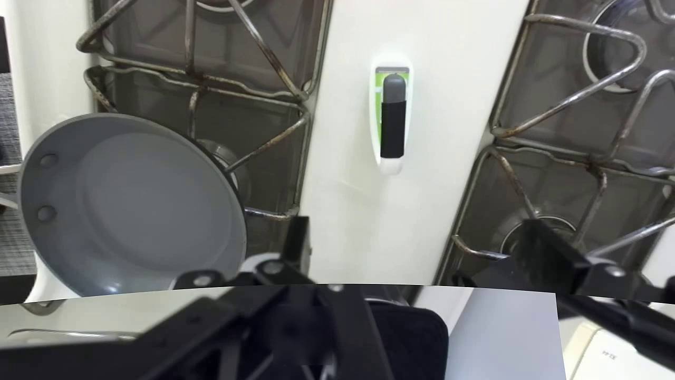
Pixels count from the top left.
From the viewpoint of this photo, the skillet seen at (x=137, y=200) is 390mm away.
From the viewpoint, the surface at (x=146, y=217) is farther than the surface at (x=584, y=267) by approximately 274mm.
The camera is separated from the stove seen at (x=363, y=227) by 427mm.
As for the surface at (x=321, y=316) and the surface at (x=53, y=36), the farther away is the surface at (x=53, y=36).
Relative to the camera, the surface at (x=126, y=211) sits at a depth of 396mm.
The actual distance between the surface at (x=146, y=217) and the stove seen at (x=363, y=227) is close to 227mm.
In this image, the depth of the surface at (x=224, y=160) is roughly 422mm.
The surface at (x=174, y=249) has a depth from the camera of 406mm.
